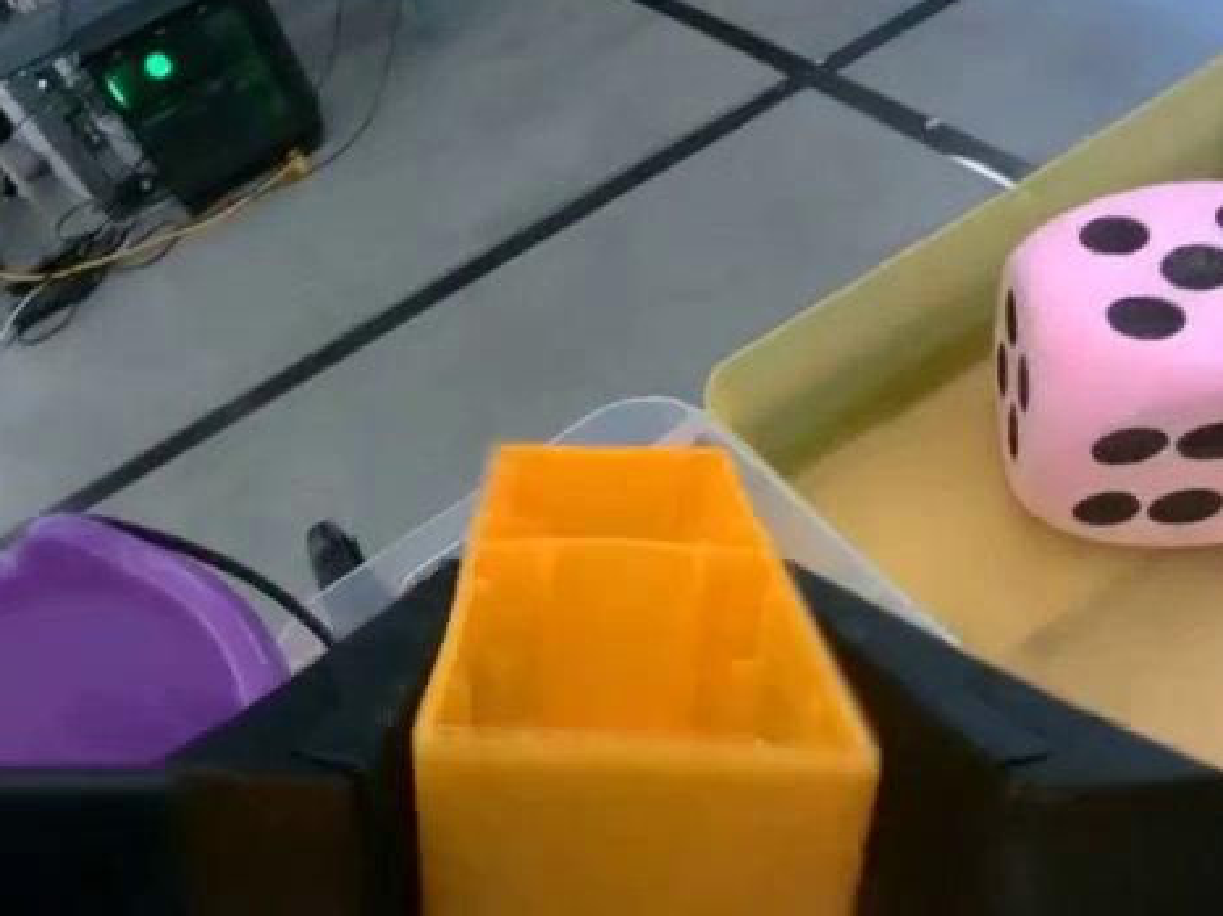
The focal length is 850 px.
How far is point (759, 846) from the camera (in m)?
0.064
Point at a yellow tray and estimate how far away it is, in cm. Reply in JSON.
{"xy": [1205, 641], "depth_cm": 23.7}
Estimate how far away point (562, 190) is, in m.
2.014
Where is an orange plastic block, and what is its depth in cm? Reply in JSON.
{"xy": [667, 833], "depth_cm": 6.4}
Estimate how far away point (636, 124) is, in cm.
210.2
